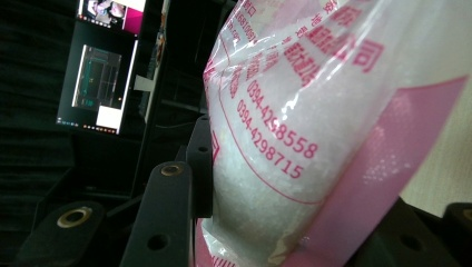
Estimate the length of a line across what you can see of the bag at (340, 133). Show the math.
Actual span ≈ 6.1 cm
Opposite edges: (212, 133), (439, 133)
Span in the image = 439 − 212 = 227 px
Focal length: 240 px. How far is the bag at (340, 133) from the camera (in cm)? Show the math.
Distance = focal length × actual span ÷ span in the image = 240 × 6.1 ÷ 227 = 6.4 cm
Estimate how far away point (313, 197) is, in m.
0.064
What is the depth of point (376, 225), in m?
0.058
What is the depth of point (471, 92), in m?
0.150
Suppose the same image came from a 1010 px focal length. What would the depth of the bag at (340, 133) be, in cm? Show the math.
Distance = focal length × actual span ÷ span in the image = 1010 × 6.1 ÷ 227 = 27.1 cm
